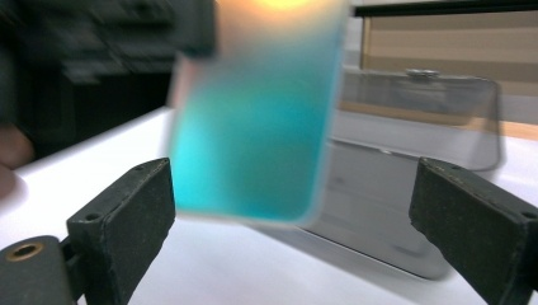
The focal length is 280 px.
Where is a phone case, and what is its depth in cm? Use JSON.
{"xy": [254, 98], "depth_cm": 12.9}
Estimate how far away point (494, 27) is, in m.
1.050
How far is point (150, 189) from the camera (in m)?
0.078
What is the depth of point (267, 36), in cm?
12.5
